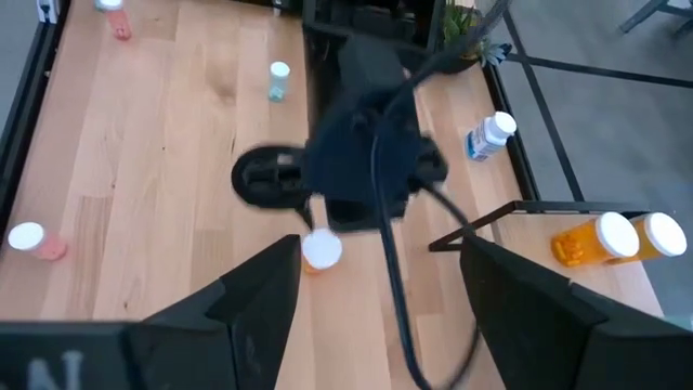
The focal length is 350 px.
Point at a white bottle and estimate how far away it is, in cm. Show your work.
Position in the image: (487, 139)
Endpoints: (469, 156), (511, 117)
Size in the image = √((511 − 469)² + (156 − 117)²) = 57 px
Real size ≈ 9.0 cm
Depth = focal length × real size ÷ size in the image = 350 × 9.0 ÷ 57 = 55.3 cm
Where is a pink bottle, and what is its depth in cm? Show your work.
Position in the image: (29, 238)
Endpoints: (11, 230), (65, 252)
Size in the image = √((65 − 11)² + (252 − 230)²) = 58 px
Real size ≈ 5.8 cm
Depth = focal length × real size ÷ size in the image = 350 × 5.8 ÷ 58 = 35.0 cm
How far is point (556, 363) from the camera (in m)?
0.06
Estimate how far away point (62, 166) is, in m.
0.42
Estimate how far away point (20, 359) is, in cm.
3.5
